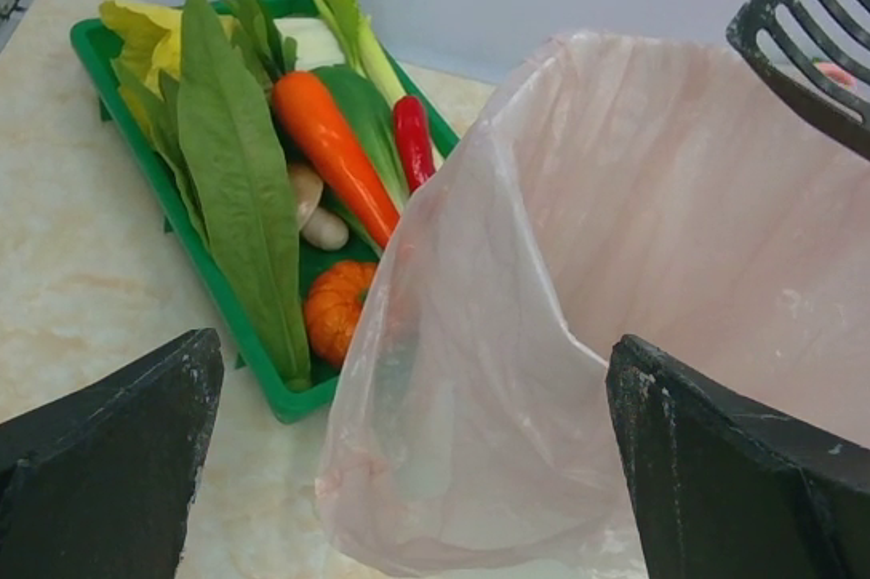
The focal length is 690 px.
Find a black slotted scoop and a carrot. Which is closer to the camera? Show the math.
Black slotted scoop: at (856, 5), depth: about 23.9 cm
Carrot: at (309, 114), depth: about 49.6 cm
Comparison: 23.9 < 49.6
Answer: black slotted scoop
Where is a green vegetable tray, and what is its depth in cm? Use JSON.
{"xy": [285, 402], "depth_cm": 40.7}
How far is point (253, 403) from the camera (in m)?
0.464
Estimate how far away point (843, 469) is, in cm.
7.7
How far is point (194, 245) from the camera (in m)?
0.450
